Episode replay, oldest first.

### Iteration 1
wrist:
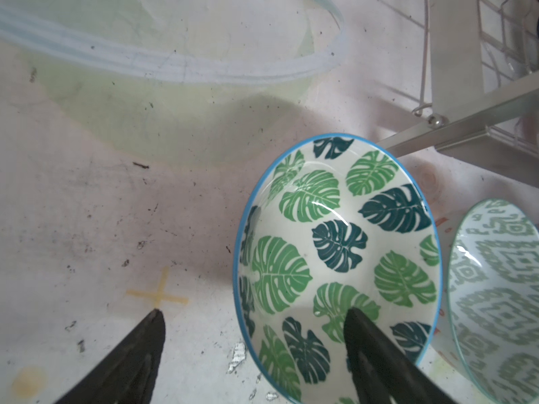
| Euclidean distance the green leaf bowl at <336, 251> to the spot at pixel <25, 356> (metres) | 0.178 |

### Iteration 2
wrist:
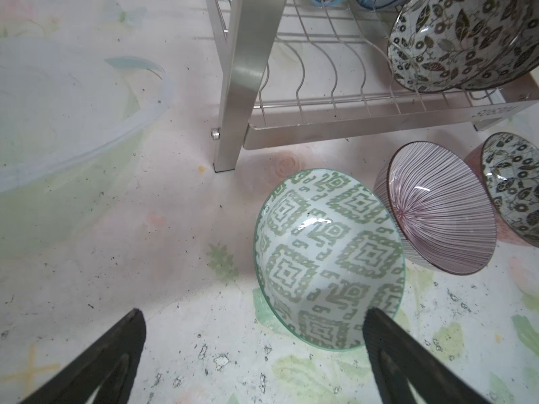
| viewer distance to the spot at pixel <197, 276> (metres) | 0.185 |
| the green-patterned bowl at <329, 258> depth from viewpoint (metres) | 0.214 |
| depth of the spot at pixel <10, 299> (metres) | 0.149 |

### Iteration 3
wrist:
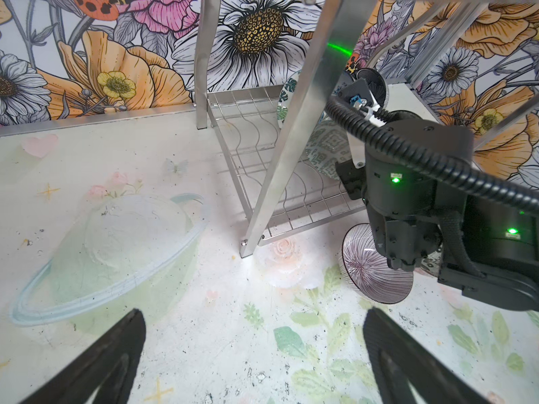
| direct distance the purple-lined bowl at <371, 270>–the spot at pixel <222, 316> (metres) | 0.252 |
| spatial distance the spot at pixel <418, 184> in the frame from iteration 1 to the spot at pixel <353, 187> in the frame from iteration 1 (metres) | 0.111 |
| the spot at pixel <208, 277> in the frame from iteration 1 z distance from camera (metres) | 0.139 |

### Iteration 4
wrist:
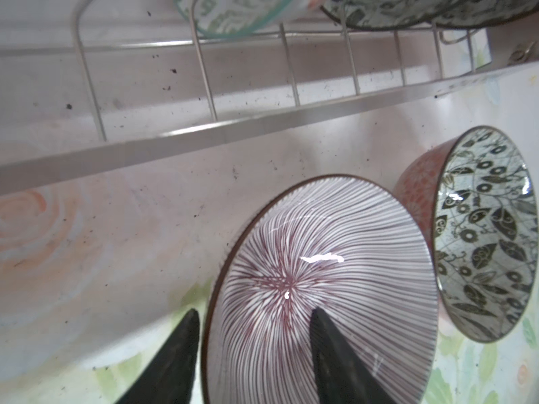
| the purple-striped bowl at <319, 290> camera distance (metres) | 0.139 |
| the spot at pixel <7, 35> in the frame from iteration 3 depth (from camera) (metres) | 0.292 |
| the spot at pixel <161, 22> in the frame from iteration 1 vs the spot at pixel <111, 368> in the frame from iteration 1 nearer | spot at pixel <111, 368> in the frame from iteration 1 |
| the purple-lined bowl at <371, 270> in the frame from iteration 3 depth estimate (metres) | 0.394 |
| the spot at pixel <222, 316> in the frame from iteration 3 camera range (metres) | 0.324 |
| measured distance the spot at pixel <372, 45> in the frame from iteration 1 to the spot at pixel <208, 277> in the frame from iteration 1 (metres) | 0.238 |
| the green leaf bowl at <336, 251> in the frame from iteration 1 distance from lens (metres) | 0.165 |
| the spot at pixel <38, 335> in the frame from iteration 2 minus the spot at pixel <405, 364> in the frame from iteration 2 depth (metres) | 0.070 |
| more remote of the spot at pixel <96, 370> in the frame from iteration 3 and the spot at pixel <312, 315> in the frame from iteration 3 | spot at pixel <312, 315> in the frame from iteration 3 |
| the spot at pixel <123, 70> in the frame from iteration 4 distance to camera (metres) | 0.107 |
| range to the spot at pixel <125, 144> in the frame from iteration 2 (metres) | 0.198 |
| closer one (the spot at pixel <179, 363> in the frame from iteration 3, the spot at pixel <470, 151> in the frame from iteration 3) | spot at pixel <470, 151> in the frame from iteration 3 |
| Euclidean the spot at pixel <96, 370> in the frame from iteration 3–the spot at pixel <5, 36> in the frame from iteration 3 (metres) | 0.481 |
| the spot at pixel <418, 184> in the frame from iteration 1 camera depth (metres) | 0.221 |
